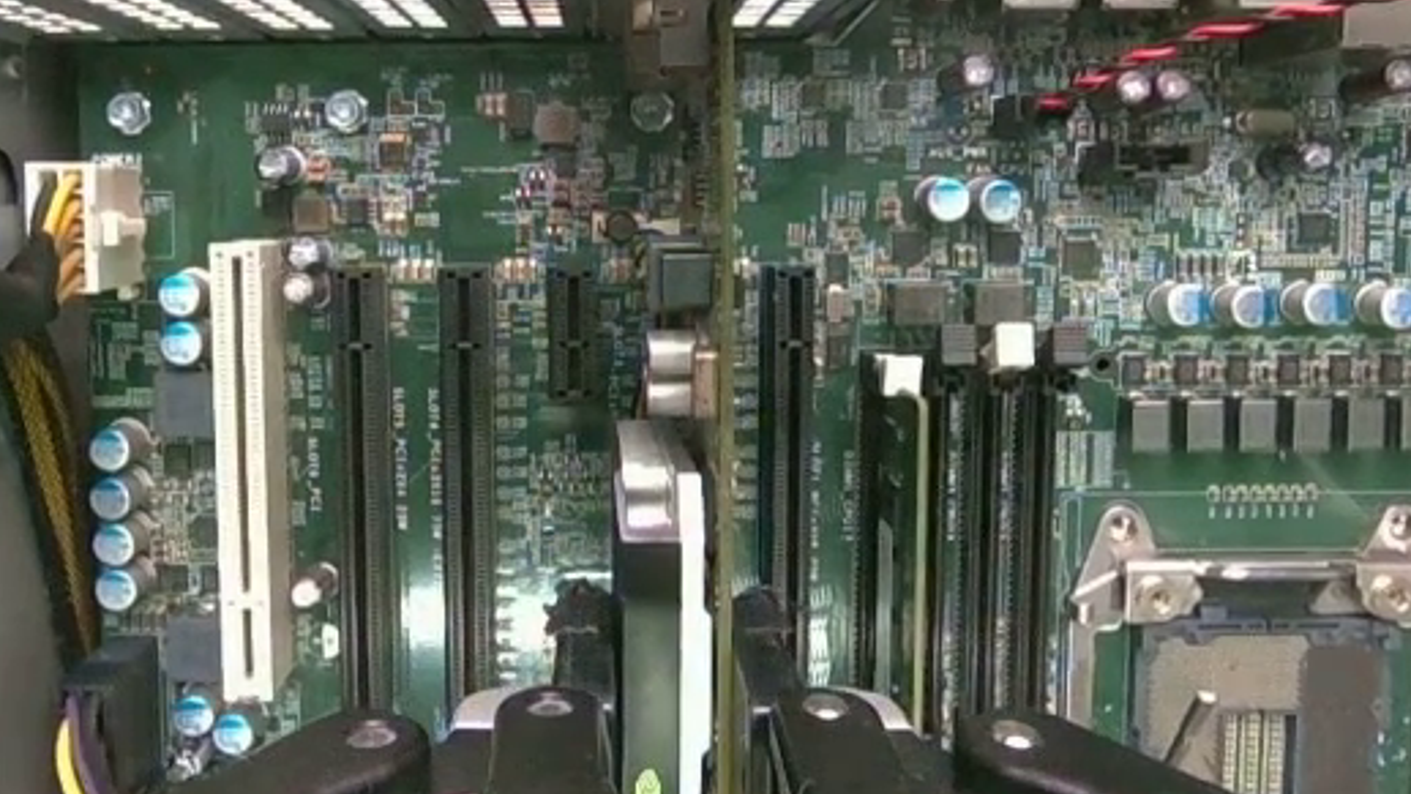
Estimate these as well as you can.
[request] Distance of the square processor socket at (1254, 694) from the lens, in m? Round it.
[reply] 0.21 m
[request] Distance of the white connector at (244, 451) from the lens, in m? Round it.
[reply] 0.20 m
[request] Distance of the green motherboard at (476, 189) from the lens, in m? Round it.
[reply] 0.21 m
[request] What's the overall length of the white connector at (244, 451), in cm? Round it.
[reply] 9 cm
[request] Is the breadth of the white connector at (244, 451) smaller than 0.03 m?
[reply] Yes
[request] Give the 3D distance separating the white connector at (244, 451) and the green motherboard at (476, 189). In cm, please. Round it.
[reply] 7 cm
